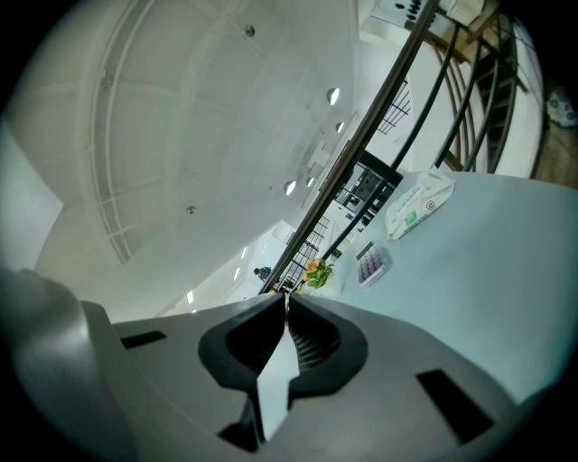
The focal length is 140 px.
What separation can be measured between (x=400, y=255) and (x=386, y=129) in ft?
21.739

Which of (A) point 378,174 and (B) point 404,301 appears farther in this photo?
(A) point 378,174

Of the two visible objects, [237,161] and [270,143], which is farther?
[270,143]

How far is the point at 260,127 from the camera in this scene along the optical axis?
2996 mm

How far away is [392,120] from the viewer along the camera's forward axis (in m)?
3.586

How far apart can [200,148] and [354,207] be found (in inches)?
266.44

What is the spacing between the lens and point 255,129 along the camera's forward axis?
9.532 ft

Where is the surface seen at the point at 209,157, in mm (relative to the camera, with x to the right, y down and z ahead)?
(-1673, -1480, 2435)

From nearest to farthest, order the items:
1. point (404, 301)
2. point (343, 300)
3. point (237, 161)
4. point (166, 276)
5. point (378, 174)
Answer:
point (404, 301) → point (343, 300) → point (378, 174) → point (166, 276) → point (237, 161)

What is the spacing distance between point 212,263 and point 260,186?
287.0 centimetres

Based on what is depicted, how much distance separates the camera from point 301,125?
4.018 m

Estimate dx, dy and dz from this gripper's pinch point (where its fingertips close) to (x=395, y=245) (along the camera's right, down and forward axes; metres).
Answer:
(0.274, -0.007, 0.187)

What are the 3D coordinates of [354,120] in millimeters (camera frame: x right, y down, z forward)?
(2782, -4628, 4633)

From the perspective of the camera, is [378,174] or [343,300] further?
[378,174]

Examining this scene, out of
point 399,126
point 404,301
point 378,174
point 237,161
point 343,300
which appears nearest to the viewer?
point 404,301

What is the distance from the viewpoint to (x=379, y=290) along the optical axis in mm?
255

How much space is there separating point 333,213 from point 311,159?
2.841 metres

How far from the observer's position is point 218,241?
3.124 metres

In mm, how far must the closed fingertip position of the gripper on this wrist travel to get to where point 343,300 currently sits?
350

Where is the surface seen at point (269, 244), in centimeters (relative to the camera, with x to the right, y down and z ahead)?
(-88.6, 75.4, 590.6)

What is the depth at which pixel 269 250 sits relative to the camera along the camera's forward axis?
5885 millimetres

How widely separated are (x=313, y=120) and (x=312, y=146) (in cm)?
118.9

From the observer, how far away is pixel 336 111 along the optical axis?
4.265 m

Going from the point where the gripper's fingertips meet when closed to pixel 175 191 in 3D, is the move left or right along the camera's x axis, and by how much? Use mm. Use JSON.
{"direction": "left", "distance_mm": 2240}

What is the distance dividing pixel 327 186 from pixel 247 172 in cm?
352.7

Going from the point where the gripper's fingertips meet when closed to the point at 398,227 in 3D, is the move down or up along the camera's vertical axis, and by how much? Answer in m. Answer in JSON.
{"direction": "up", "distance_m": 0.053}

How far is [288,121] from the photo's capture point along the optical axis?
3.518m
